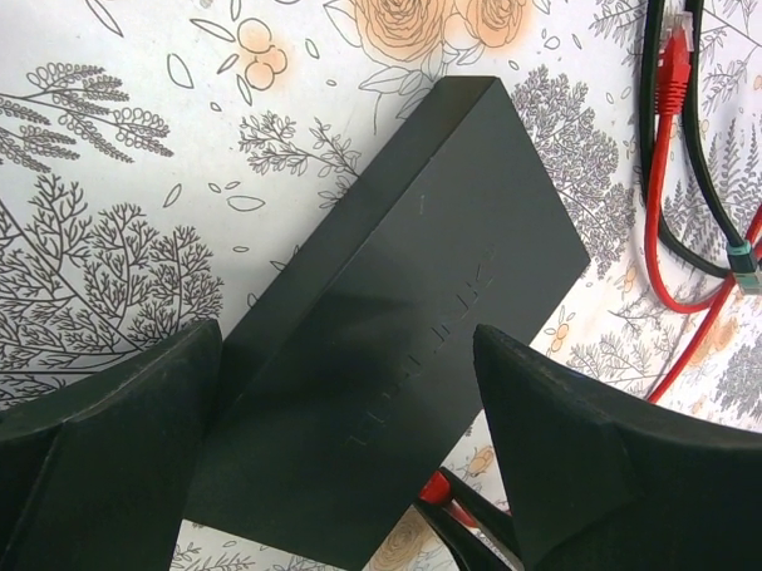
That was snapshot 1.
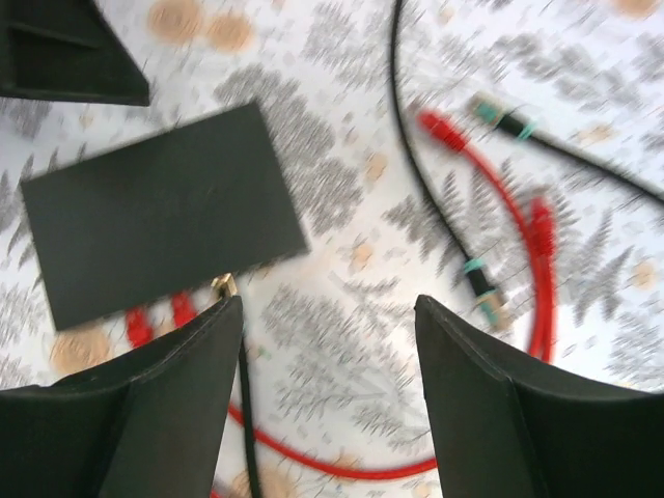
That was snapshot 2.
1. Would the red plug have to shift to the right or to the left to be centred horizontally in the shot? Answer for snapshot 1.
left
